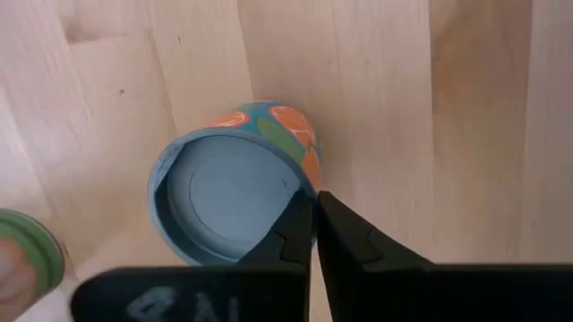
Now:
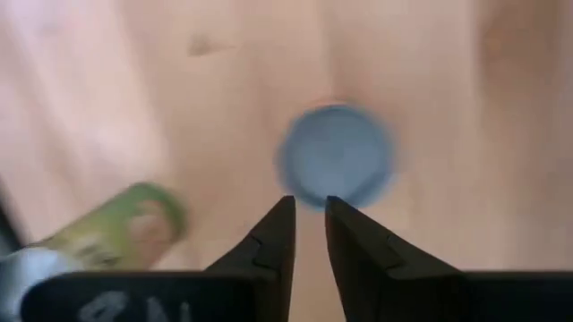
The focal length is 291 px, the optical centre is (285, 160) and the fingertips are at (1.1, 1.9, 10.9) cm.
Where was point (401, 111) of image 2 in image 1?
[344, 129]
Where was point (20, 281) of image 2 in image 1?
out of view
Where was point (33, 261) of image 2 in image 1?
out of view
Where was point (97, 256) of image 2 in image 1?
out of view
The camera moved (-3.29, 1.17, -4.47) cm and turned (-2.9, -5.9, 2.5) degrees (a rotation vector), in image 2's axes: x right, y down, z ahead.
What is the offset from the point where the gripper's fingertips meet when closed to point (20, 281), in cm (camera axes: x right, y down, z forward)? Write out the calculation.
Match in image 1: out of view, so can't triangulate
Depth by eye ≈ 15.5 cm
Right of the camera ≈ -14.3 cm
Down from the camera ≈ 6.5 cm
Offset = (right, down, depth) - fingertips = (-14.3, 6.5, 15.5) - (1.1, 1.9, 10.9) = (-15.4, 4.6, 4.6) cm
Is that point where the fingertips would close? no
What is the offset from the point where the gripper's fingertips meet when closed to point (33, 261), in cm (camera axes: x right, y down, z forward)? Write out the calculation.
Match in image 1: out of view, so can't triangulate
Depth by eye ≈ 15.9 cm
Right of the camera ≈ -14.0 cm
Down from the camera ≈ 5.6 cm
Offset = (right, down, depth) - fingertips = (-14.0, 5.6, 15.9) - (1.1, 1.9, 10.9) = (-15.1, 3.7, 5.0) cm
Is that point where the fingertips would close? no
